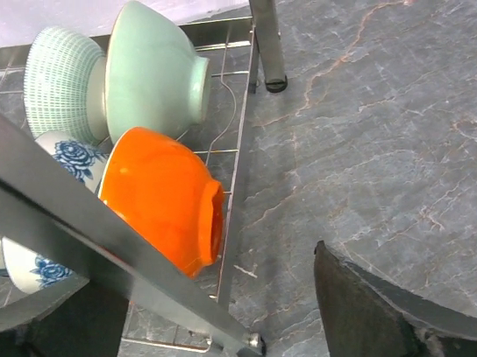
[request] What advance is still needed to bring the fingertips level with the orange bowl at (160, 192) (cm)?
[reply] 5.8 cm.
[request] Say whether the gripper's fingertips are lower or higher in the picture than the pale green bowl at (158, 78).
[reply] Lower.
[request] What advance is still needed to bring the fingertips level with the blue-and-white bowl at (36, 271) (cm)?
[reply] 3.7 cm.
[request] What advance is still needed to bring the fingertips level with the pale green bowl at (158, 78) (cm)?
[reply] 16.1 cm.
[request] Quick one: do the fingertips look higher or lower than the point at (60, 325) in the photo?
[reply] Higher.
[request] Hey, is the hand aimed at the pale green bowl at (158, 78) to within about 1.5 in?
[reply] No.
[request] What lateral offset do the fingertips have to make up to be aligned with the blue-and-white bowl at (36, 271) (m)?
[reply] 0.117 m left.
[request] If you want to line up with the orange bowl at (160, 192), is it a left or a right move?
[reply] Left.
